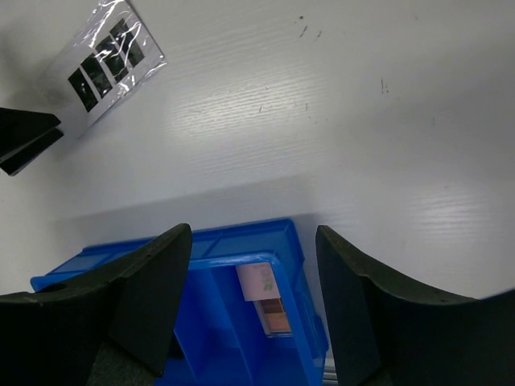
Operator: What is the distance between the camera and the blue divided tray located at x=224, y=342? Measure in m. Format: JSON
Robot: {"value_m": 0.445}
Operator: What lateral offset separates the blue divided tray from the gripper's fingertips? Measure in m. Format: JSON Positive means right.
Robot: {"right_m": -0.052}
